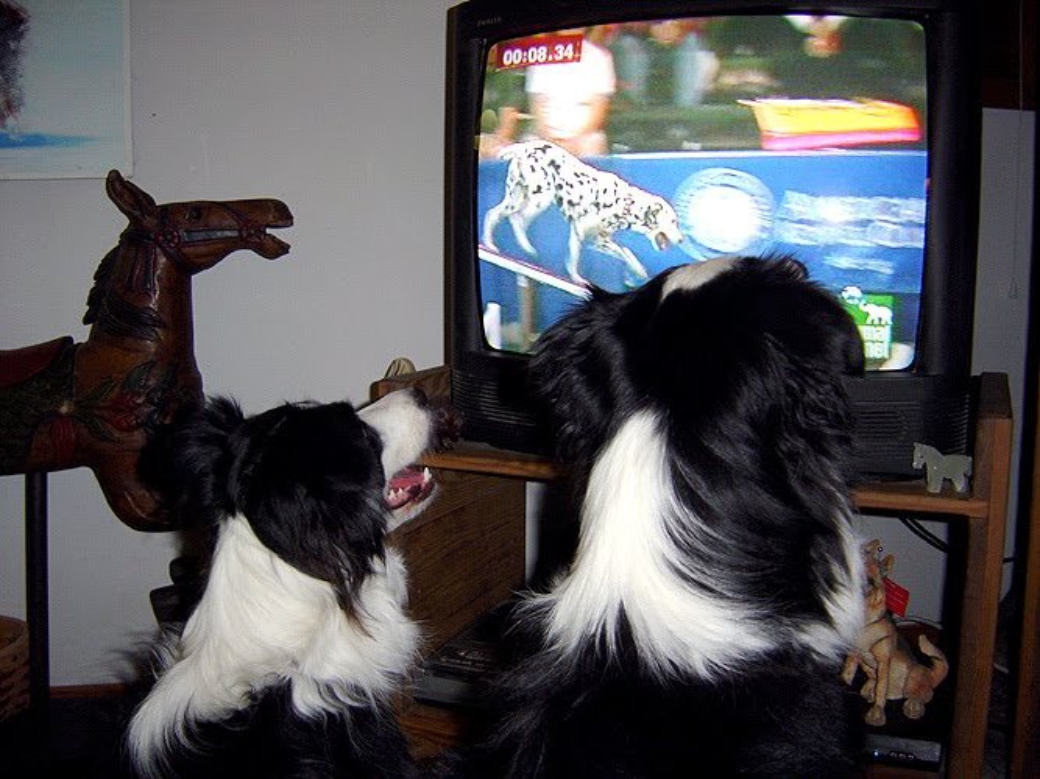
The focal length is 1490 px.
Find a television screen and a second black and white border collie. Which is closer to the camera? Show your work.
Television screen: pixel (705, 162), depth ≈ 153.6 cm
Second black and white border collie: pixel (694, 535), depth ≈ 117.3 cm
Comparison: 117.3 < 153.6
Closer: second black and white border collie
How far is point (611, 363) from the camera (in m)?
1.22
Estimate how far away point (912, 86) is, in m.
1.47
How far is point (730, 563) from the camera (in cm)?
118.0
